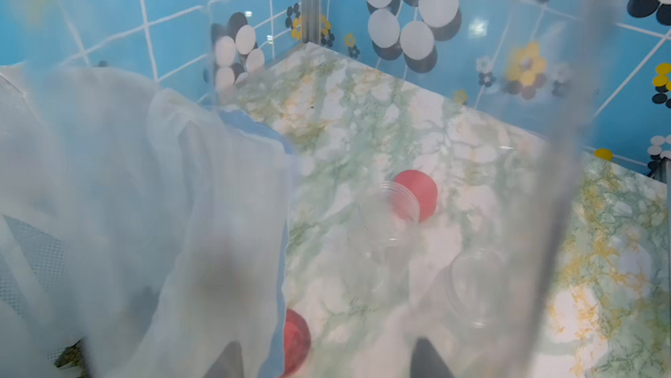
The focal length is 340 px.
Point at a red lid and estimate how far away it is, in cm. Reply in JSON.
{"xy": [412, 179], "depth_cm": 53.6}
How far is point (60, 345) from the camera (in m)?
0.330
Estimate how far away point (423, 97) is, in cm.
68.5
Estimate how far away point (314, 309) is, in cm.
39.2
